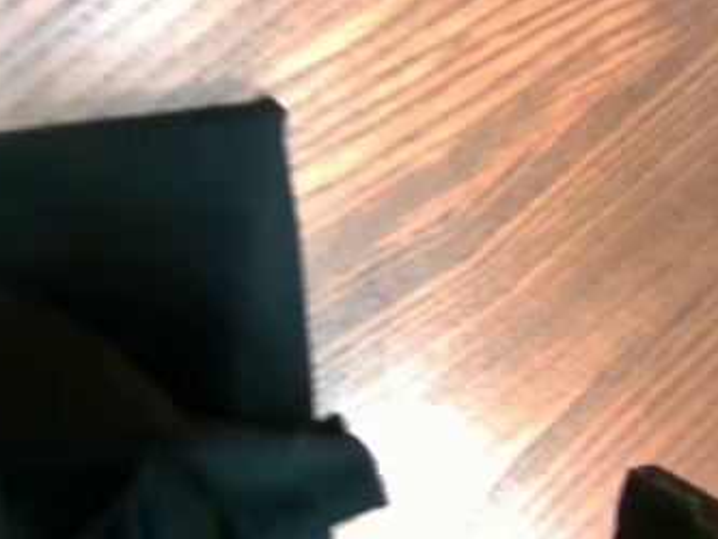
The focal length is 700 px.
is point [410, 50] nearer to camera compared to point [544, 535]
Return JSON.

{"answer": true}

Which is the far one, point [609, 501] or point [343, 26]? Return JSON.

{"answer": "point [609, 501]"}

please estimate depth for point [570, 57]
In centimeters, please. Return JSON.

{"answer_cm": 25.1}

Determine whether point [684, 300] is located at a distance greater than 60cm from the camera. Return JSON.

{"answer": false}

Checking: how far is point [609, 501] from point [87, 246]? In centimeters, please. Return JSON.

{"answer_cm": 22.5}

